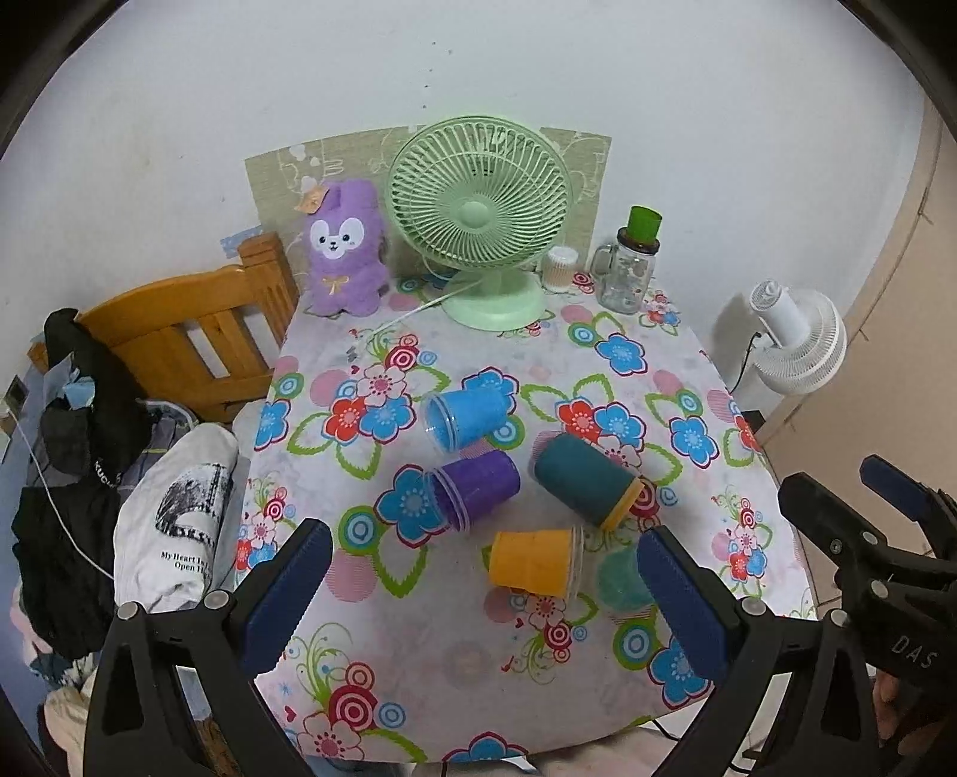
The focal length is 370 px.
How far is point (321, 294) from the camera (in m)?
0.53
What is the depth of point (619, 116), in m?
0.42
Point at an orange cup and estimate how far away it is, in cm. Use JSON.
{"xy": [535, 562], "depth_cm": 29.7}
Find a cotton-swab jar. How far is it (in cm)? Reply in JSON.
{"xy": [559, 269], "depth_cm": 58.2}
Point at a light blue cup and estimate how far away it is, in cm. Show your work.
Pixel: (467, 418)
Opposite edges: (462, 390), (477, 441)
Size in pixels = sqrt((477 - 462)^2 + (441 - 390)^2) = 53 px
Actual size: about 5.8 cm
Distance from the camera = focal length * actual size / size in pixels = 370 * 5.8 / 53 = 40.5 cm
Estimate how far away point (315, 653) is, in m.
0.28
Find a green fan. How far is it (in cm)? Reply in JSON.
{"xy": [478, 209], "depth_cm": 35.0}
